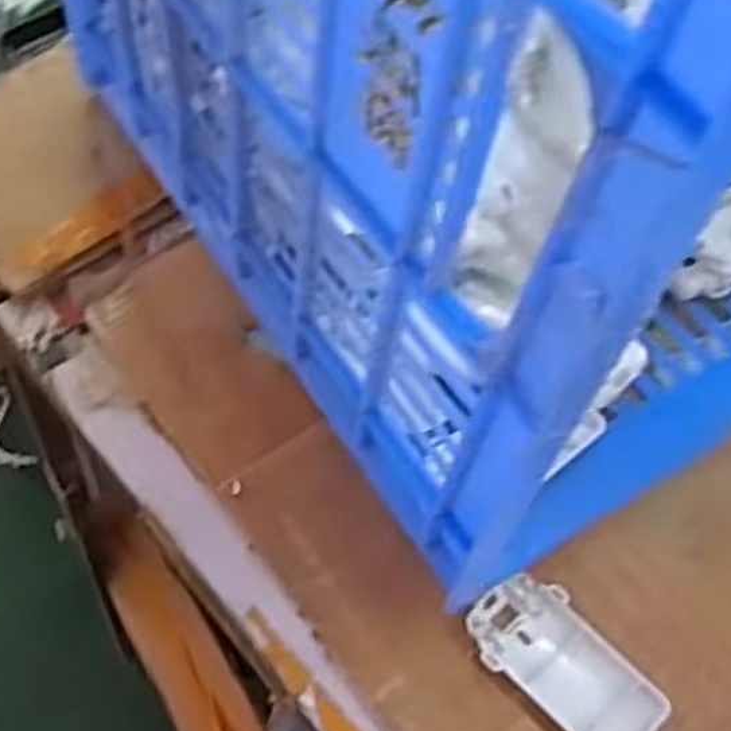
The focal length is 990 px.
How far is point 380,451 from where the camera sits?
0.48m

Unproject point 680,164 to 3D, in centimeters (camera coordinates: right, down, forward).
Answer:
(7.4, -4.7, 25.1)

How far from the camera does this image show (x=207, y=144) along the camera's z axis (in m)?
0.50

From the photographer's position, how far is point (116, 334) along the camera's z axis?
21.93 inches

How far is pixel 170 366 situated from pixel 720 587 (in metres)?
0.31

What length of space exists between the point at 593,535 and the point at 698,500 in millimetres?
59

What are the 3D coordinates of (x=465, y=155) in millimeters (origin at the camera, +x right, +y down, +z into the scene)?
(30, -66, 326)

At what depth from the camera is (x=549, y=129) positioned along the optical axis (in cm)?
28.9

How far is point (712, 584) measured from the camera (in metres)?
0.51

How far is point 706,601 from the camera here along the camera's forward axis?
0.51 meters

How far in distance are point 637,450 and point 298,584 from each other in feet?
0.60

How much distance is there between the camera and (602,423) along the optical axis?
1.646 feet

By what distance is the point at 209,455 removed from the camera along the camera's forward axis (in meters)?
0.53

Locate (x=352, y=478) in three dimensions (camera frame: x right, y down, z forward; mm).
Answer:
(-9, 61, 523)

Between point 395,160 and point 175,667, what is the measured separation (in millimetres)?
600

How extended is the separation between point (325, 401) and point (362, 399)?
0.04 meters

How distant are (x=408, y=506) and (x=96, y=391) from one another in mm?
194

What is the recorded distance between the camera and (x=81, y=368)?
0.55 metres
